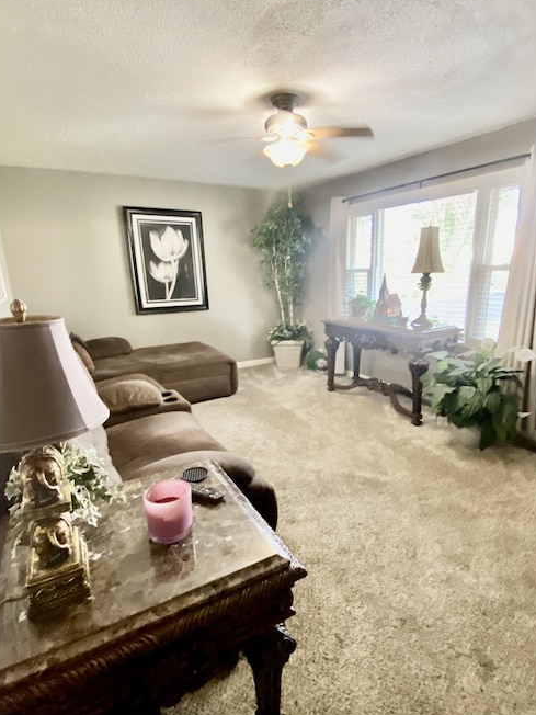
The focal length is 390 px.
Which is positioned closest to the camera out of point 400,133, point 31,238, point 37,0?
point 37,0

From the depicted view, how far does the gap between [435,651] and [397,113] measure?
2.95m

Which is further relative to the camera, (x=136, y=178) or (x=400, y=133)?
(x=136, y=178)

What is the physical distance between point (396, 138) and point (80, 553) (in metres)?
3.43

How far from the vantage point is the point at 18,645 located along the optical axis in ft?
2.40

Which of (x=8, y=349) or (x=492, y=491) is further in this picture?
(x=492, y=491)

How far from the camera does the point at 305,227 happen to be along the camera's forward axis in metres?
4.72

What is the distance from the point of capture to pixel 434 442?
2894mm

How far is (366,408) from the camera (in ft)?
12.0

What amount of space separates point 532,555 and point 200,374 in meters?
3.03

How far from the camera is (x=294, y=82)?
2.15 metres

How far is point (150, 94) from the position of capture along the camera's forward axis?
2323mm

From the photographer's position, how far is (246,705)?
47.2 inches

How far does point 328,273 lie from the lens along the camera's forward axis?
15.5 ft

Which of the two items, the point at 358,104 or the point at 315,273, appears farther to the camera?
the point at 315,273

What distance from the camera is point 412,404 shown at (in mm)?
3465

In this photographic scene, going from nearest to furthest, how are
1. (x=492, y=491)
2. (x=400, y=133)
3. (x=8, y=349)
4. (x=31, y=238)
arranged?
(x=8, y=349)
(x=492, y=491)
(x=400, y=133)
(x=31, y=238)

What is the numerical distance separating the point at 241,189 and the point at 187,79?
296cm

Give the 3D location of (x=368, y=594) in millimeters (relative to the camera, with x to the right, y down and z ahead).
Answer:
(426, 998, 1568)

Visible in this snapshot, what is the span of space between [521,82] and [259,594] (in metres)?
2.82

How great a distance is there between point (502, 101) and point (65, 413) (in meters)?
2.99

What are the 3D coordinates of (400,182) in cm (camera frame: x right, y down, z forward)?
(127, -166, 370)

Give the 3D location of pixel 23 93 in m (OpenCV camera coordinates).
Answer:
(-1.37, -1.48, 2.32)
